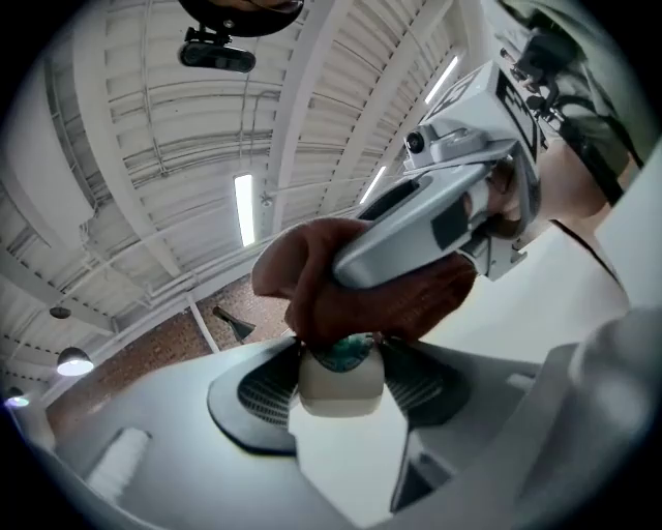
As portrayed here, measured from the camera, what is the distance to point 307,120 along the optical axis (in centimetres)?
169.5

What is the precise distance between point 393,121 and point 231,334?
5168 millimetres

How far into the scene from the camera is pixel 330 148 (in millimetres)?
2401

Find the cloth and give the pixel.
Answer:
(343, 354)

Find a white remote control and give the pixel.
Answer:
(336, 391)

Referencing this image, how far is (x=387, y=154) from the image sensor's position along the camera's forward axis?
3464 mm

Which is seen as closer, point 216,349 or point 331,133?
point 216,349

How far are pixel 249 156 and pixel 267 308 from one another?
229.7 centimetres

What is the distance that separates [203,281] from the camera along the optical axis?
221.7 centimetres

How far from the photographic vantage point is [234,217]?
2.18 m

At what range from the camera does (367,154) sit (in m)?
3.15

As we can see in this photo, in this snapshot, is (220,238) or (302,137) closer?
(302,137)

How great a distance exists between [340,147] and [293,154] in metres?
1.25

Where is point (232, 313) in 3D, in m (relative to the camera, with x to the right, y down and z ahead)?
(-1.659, 0.843, 2.219)

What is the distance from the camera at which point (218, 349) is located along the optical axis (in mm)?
1815

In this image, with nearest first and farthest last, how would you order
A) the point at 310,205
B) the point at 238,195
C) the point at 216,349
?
the point at 238,195 → the point at 216,349 → the point at 310,205

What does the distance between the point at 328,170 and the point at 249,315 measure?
301.1cm

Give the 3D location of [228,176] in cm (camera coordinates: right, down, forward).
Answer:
(-134.2, -107.5, 161.6)

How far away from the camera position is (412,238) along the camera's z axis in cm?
6.2
